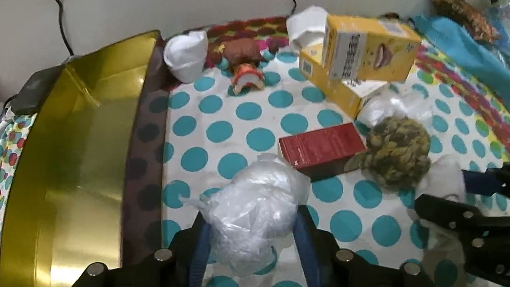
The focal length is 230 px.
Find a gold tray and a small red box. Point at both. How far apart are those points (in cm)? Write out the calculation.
Gold tray: pixel (63, 211), depth: about 16.7 cm
Small red box: pixel (324, 153), depth: about 15.4 cm
Offset across the image: about 24.2 cm
Depth offset = 16.7 - 15.4 = 1.3 cm
Straight-line distance = sqrt(offset across the image^2 + depth offset^2) = sqrt(24.2^2 + 1.3^2) = 24.2 cm
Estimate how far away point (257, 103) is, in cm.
22.3
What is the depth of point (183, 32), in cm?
32.3
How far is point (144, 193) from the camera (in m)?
0.15
